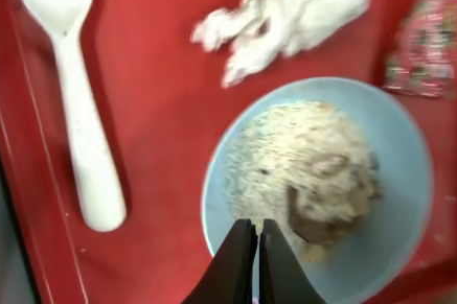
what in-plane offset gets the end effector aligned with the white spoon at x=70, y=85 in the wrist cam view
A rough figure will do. left 9cm, up 1cm
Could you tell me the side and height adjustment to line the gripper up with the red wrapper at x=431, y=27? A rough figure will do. right 11cm, up 3cm
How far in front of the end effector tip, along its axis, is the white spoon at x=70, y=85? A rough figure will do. 9cm
